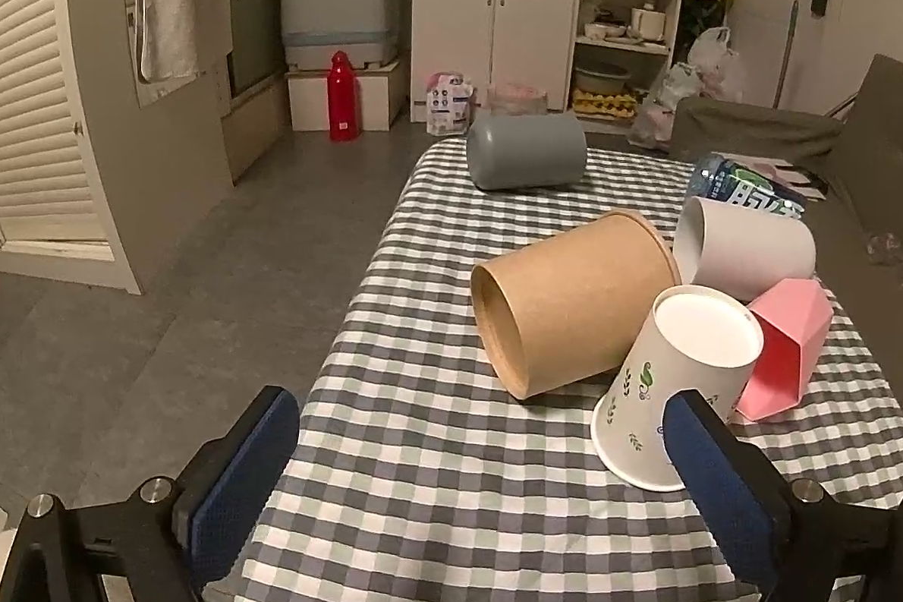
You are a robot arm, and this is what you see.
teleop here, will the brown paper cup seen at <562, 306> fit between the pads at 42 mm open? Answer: no
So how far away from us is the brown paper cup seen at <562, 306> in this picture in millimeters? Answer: 205 mm
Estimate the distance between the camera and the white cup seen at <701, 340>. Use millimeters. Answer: 175 mm
